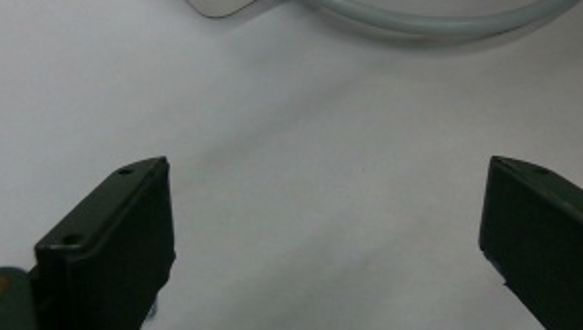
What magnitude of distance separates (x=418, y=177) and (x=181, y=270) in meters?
0.082

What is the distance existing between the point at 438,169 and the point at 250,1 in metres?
0.107

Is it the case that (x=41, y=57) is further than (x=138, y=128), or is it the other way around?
(x=41, y=57)

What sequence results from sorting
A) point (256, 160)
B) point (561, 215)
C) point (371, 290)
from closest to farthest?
point (561, 215) → point (371, 290) → point (256, 160)

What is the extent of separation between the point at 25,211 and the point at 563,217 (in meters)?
0.159

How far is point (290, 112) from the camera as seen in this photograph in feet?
0.537

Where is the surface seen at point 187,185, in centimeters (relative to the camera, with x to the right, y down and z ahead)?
(-3.6, 0.7, 15.2)

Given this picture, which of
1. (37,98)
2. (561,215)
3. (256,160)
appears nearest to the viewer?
(561,215)

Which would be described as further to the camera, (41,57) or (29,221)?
(41,57)

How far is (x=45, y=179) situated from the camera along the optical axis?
15.8 centimetres

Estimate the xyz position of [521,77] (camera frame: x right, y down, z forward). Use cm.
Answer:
(8.7, -3.3, 16.4)

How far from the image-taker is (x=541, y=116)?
15.5 cm

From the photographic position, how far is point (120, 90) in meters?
0.176

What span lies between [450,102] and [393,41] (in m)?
0.036

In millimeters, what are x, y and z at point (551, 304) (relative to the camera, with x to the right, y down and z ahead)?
(46, 24, 77)

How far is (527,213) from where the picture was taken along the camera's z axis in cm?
8.0

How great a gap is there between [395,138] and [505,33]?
7.0cm

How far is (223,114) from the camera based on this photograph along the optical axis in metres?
0.166

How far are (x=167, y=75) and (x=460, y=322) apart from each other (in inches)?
5.42

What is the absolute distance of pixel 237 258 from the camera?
13.8 centimetres

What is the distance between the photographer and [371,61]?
173mm

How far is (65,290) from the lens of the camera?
0.064 metres

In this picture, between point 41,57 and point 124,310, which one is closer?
point 124,310
